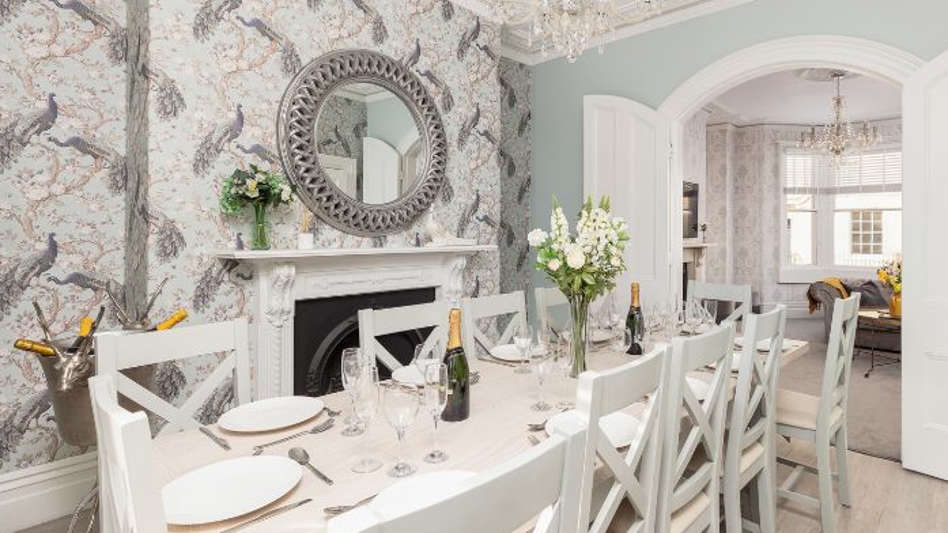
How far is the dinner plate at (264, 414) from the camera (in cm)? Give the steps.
Opposite edges: (216, 425), (324, 403)
Physical size ≈ 31.4 cm
Apparent size = √((324 - 216)² + (425 - 403)²) = 110 px
Focal length ≈ 530 px
Depth = focal length × physical size / apparent size = 530 × 31.4 / 110 = 151.3 cm
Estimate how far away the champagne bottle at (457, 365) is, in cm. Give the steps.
Opposite edges: (457, 307), (455, 422)
Physical size ≈ 33.3 cm
Apparent size = √((457 - 455)² + (422 - 307)²) = 115 px
Depth = focal length × physical size / apparent size = 530 × 33.3 / 115 = 153.5 cm
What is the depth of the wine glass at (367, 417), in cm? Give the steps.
Opposite edges: (367, 350), (367, 473)
Physical size ≈ 30.4 cm
Apparent size = 473 - 350 = 123 px
Depth = focal length × physical size / apparent size = 530 × 30.4 / 123 = 131.0 cm
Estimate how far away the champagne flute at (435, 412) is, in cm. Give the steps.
Opposite edges: (436, 361), (434, 464)
Physical size ≈ 25.2 cm
Apparent size = √((436 - 434)² + (464 - 361)²) = 103 px
Depth = focal length × physical size / apparent size = 530 × 25.2 / 103 = 129.7 cm
